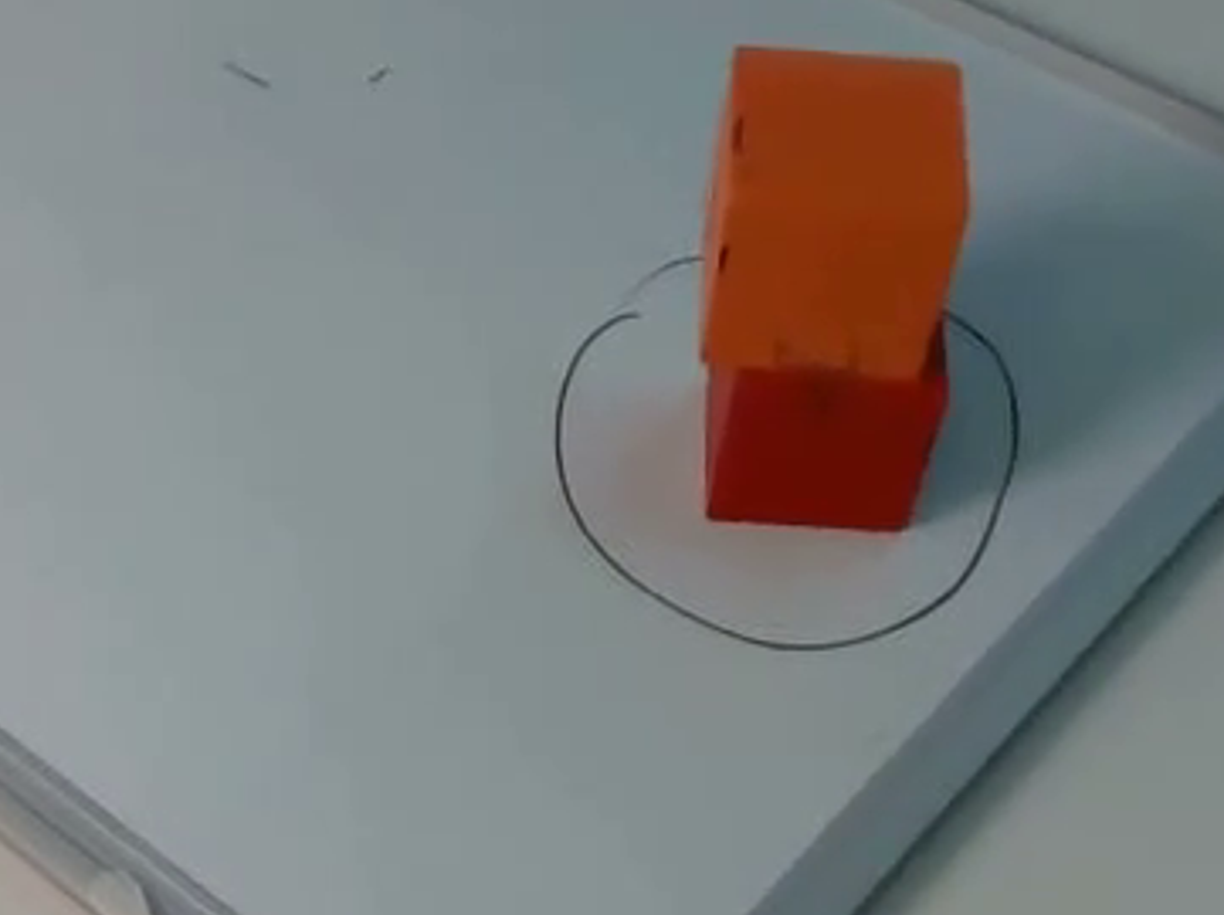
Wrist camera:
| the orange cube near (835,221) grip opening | 2.1 inches |
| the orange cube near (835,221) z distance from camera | 17.0 inches |
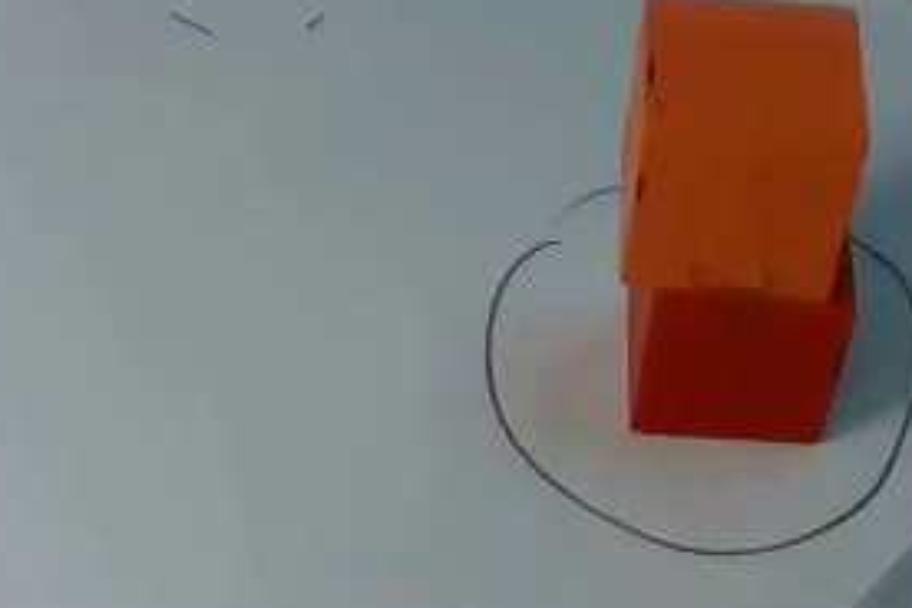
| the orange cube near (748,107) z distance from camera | 17.8 inches |
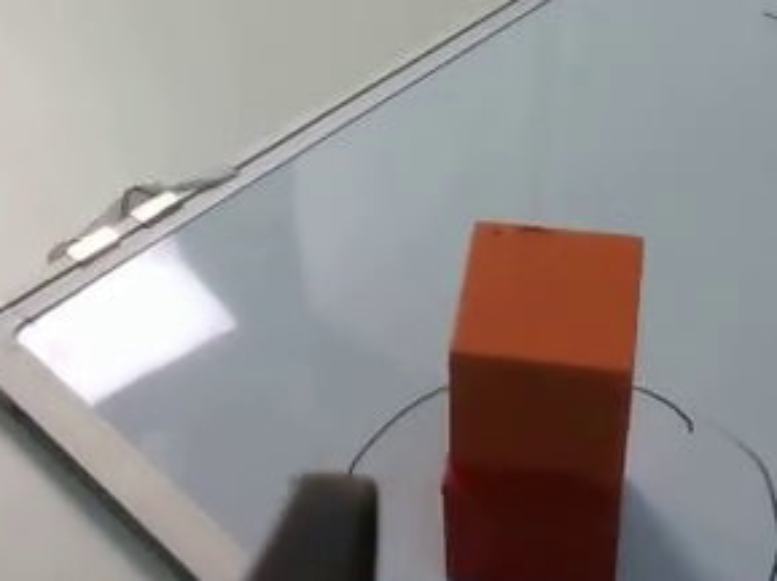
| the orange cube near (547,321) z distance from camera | 17.1 inches |
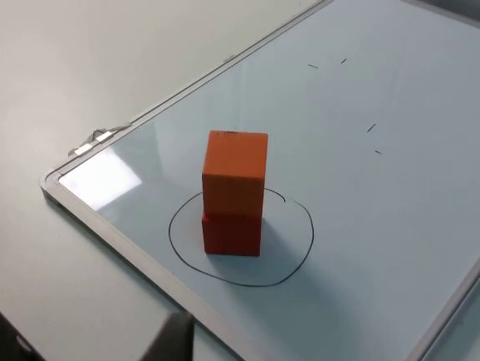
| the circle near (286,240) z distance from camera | 18.4 inches |
